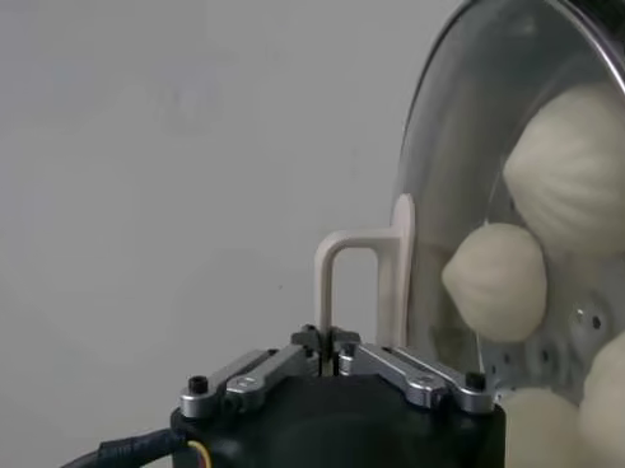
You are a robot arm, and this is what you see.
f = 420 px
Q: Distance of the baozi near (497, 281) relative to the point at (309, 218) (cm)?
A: 28.4
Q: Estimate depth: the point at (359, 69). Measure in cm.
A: 48.7
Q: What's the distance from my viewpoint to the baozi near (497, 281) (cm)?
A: 26.0
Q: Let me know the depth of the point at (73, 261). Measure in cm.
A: 51.2
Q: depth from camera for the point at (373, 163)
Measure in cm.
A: 50.4
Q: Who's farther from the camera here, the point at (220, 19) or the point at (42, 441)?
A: point at (42, 441)
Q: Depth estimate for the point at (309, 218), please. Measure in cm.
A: 51.4
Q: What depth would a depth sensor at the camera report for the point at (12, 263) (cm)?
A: 50.8
